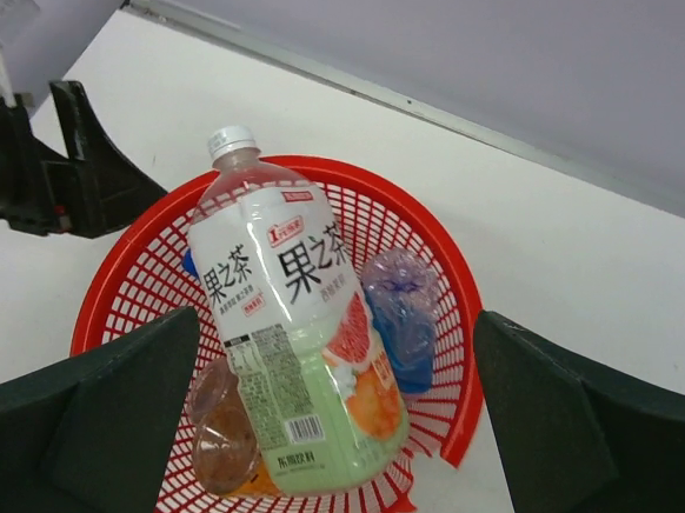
Looking through the camera, the spot at pixel x=583, y=270 is about 0.502 metres away.
Measured in 3D, the distance from the spot at pixel x=451, y=32 to the spot at pixel x=658, y=62 is 0.191 metres.
Along the camera's viewing axis, the spot at pixel x=224, y=100 is 0.606 metres out.
